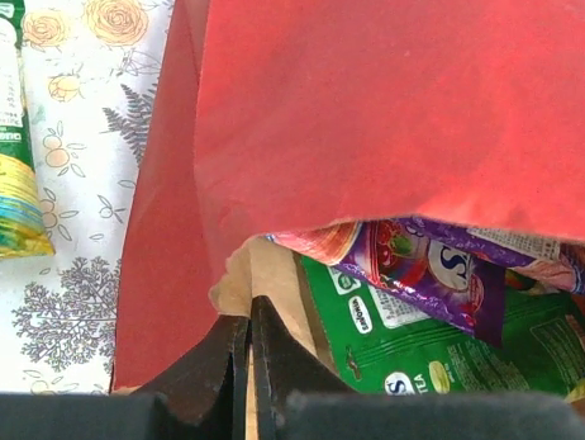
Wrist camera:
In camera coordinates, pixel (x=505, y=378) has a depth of 27 cm.
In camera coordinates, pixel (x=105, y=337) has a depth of 26 cm.
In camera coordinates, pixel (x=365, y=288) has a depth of 28 cm.
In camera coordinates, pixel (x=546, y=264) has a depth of 26 cm.
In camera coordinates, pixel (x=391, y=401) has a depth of 3 cm.
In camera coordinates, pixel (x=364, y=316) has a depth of 27 cm.
